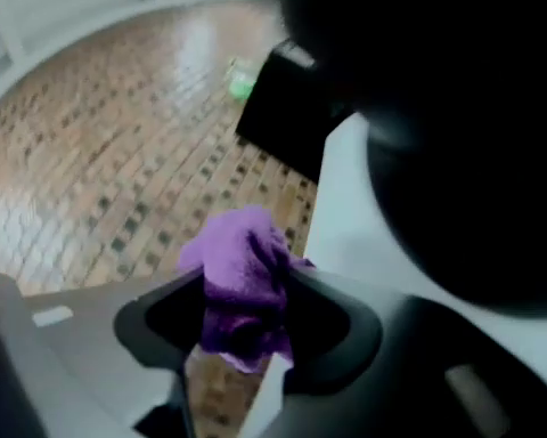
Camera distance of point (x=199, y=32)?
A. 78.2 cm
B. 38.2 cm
A
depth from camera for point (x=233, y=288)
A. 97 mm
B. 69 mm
A
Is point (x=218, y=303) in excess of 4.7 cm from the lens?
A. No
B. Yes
B
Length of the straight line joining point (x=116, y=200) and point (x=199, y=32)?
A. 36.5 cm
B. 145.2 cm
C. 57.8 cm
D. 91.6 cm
B
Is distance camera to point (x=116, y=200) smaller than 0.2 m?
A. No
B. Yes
A
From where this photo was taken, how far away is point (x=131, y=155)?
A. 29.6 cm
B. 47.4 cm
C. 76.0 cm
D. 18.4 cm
B
